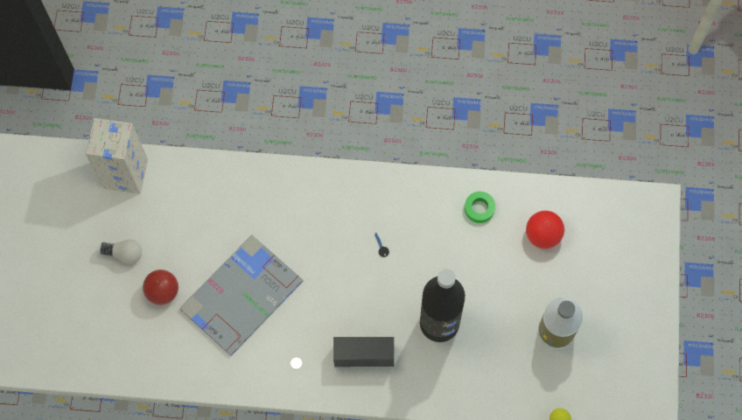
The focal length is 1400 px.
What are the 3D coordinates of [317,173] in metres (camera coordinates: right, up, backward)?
(-0.106, 0.072, -2.760)

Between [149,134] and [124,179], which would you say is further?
[149,134]

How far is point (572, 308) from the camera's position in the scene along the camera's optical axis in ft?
8.19

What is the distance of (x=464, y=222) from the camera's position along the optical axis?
272.4 centimetres

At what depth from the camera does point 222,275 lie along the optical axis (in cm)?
268.0

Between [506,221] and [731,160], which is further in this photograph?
[731,160]

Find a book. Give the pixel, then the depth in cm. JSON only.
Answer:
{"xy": [241, 295], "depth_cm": 266.7}

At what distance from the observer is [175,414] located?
3.40 meters

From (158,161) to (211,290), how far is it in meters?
0.29

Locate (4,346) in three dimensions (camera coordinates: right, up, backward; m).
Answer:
(-0.692, -0.259, -2.647)

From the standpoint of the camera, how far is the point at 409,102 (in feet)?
12.03

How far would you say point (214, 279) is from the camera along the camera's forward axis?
267.8cm

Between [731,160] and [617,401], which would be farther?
[731,160]

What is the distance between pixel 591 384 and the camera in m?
2.62

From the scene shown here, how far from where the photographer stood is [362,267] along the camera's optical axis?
2.69 meters

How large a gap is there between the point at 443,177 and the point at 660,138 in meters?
1.07

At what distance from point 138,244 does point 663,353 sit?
1016mm

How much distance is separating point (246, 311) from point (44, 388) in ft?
1.32
